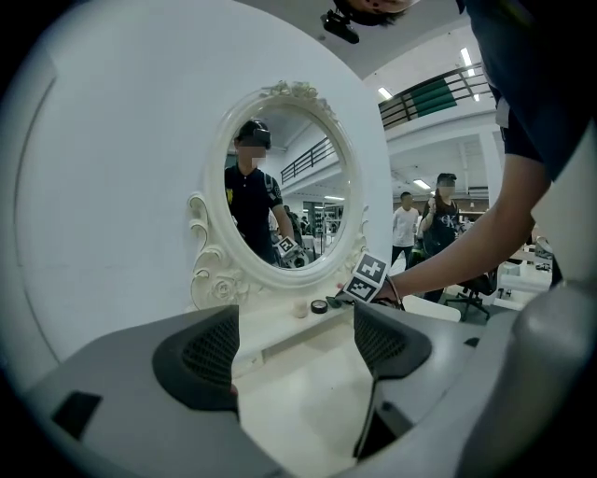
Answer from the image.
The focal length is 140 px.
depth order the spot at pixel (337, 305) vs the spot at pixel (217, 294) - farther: the spot at pixel (337, 305)
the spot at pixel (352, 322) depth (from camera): 0.424 m
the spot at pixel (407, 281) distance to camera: 0.254 m
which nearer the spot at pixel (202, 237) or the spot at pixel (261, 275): the spot at pixel (202, 237)
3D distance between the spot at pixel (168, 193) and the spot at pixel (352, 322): 0.660 m
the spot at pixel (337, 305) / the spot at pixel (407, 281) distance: 0.211 m
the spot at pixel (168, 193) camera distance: 0.261 m
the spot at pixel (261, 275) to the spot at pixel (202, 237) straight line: 0.176 m
